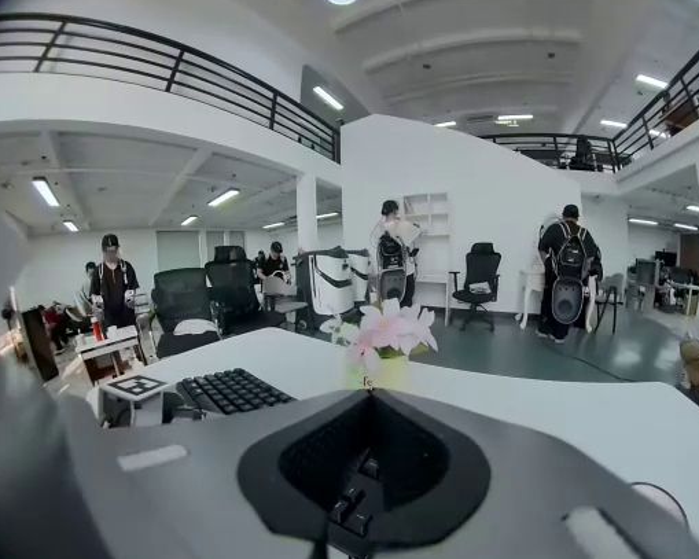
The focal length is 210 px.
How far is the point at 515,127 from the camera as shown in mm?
4372

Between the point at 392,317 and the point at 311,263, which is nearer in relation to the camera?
the point at 392,317

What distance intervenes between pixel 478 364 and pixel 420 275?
1596 mm

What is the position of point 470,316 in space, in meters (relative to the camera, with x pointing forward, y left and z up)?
(2.426, -1.580, -0.484)

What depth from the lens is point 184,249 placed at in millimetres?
5159

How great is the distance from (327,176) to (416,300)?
8.530 ft

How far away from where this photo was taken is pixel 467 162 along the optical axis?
99.56 inches

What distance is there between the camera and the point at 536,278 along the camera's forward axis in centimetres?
198.1

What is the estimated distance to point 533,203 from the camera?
214.5 centimetres

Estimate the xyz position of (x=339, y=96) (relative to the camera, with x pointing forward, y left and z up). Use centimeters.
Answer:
(429.1, 34.6, 457.4)

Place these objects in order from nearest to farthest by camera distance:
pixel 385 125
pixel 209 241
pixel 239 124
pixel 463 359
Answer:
pixel 463 359, pixel 239 124, pixel 385 125, pixel 209 241

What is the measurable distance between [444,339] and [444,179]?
2298 mm

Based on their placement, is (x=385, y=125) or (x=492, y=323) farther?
(x=385, y=125)

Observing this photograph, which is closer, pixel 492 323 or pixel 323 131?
pixel 492 323

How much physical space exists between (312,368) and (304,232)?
2.940 m

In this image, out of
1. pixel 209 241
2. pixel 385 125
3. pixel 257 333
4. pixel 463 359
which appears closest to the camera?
pixel 257 333

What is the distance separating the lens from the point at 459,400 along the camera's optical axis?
0.952ft

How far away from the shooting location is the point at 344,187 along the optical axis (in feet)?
12.179

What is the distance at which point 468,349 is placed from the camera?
182.2cm

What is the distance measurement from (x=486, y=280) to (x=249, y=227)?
6032 millimetres

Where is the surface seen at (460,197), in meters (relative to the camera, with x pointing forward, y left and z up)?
(2.649, -1.584, 1.215)

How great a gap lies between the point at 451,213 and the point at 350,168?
78.50 inches

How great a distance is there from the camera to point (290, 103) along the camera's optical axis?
2836 millimetres
